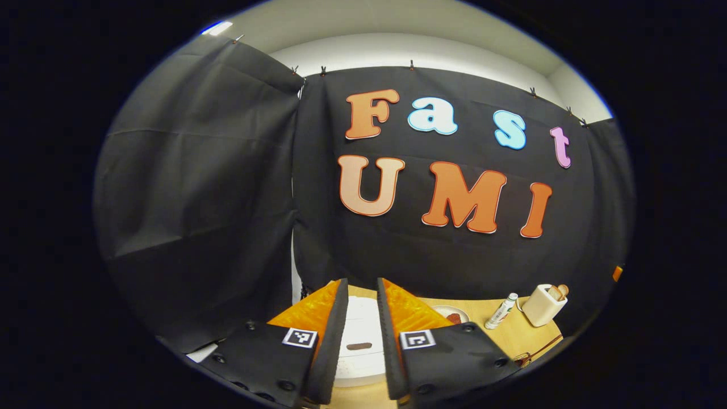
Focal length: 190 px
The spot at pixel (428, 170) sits 724 millimeters from the camera.
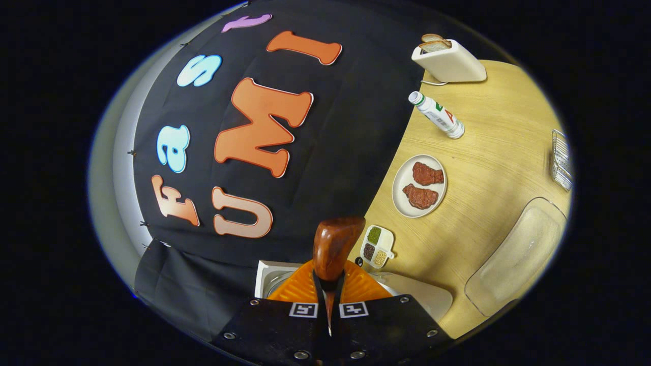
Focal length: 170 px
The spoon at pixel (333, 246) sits 87 millimeters from the camera.
